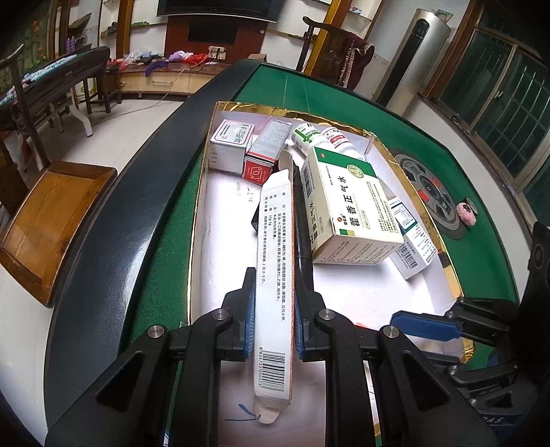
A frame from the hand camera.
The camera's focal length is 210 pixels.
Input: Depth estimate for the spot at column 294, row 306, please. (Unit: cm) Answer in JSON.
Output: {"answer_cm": 9.1}
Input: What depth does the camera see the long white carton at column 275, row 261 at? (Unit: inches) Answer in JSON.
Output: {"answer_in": 4.0}
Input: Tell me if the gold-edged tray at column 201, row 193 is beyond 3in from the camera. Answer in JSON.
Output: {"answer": true}
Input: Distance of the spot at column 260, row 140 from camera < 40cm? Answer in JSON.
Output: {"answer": true}
